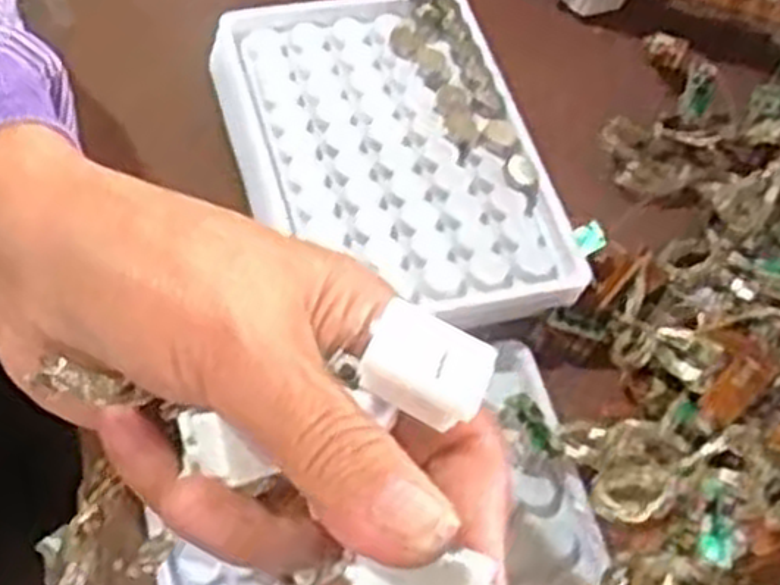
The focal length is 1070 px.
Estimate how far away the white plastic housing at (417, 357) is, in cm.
23.8
